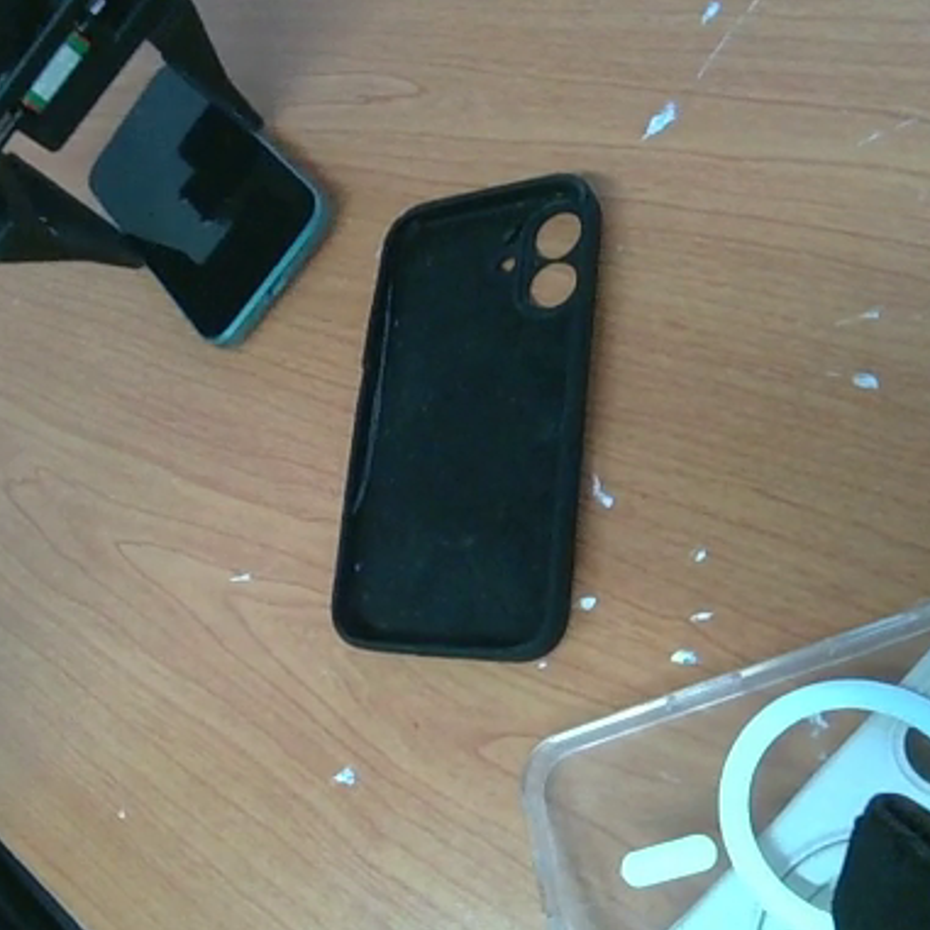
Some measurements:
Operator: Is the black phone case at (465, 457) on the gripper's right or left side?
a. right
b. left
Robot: a.
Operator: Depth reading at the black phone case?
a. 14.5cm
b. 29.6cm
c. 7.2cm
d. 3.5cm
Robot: b.
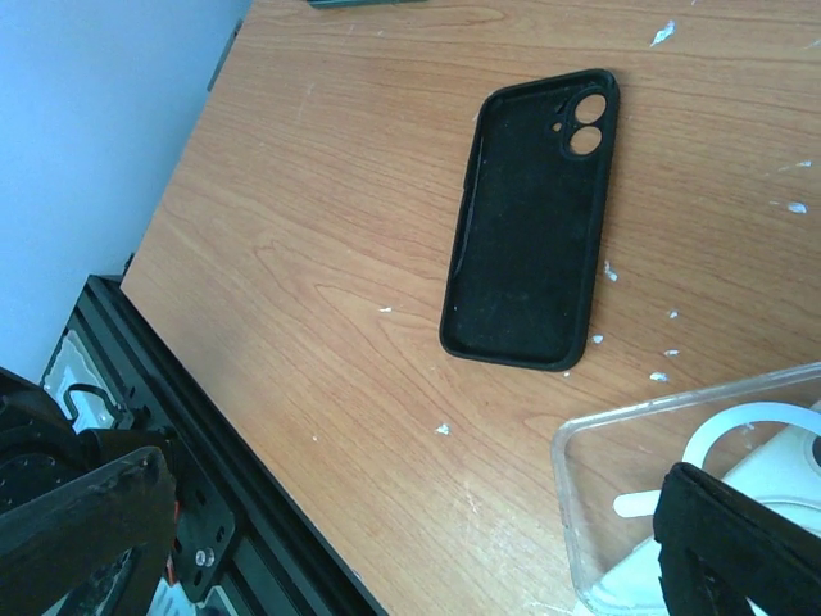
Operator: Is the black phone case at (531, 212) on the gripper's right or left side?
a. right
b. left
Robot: a.
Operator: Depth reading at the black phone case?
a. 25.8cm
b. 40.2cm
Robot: a.
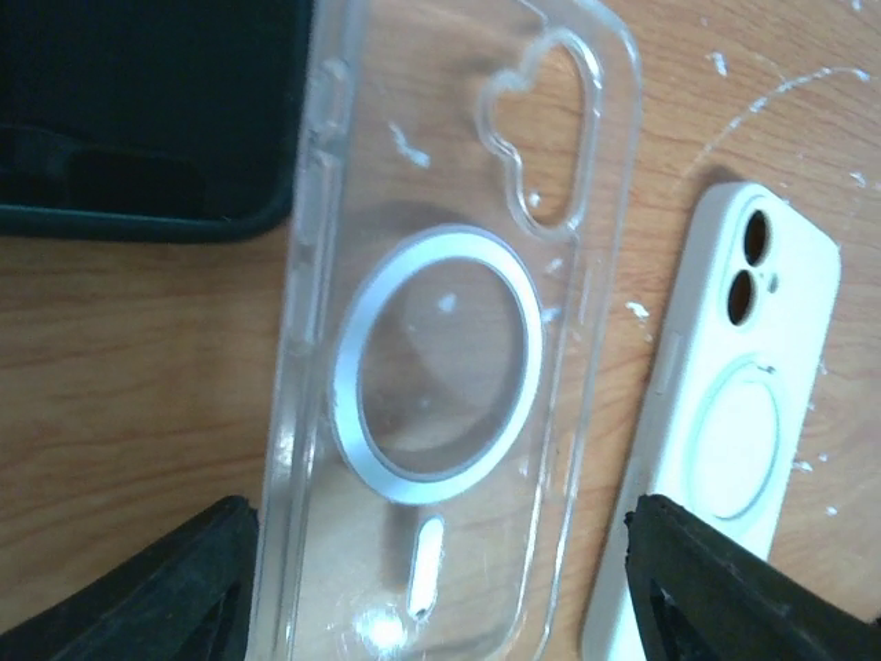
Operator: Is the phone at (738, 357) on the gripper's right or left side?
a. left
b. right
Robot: b.
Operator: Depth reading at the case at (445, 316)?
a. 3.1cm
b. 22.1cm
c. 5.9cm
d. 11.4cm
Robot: d.
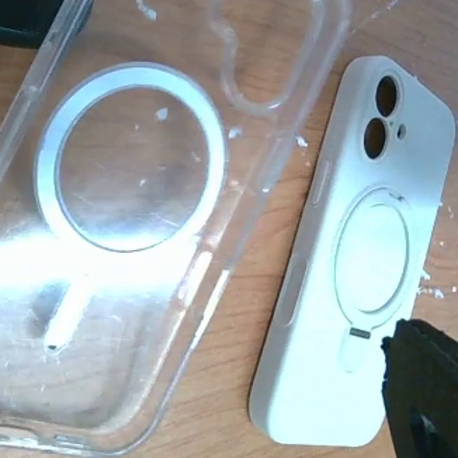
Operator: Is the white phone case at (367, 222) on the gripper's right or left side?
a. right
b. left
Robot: a.
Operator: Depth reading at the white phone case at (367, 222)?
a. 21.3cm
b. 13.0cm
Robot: a.
